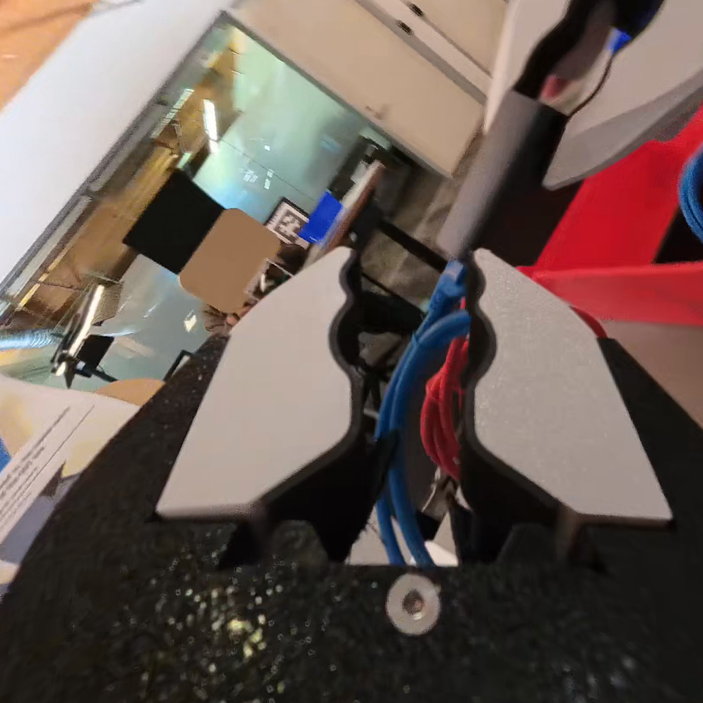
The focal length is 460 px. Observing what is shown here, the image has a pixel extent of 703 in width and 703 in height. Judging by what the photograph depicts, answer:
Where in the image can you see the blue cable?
(394, 421)

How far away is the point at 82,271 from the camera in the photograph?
383.1 centimetres

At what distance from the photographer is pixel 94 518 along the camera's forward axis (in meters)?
0.070

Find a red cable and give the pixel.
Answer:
(444, 403)

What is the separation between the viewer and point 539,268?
42.4cm

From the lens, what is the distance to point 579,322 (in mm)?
92

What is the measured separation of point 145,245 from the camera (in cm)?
148.3

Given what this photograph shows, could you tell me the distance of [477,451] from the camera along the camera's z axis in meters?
0.071

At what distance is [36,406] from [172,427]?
0.458 meters

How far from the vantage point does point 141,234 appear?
1.457 metres

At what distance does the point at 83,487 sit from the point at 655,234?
1.638ft

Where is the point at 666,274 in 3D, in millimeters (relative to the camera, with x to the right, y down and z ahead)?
(201, -51, 258)

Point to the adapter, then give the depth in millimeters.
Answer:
(500, 180), 137 millimeters

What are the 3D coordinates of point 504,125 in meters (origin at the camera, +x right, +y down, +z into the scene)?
(0.051, -0.076, 0.134)

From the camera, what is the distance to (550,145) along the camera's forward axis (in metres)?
0.134

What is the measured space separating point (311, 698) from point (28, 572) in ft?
0.129
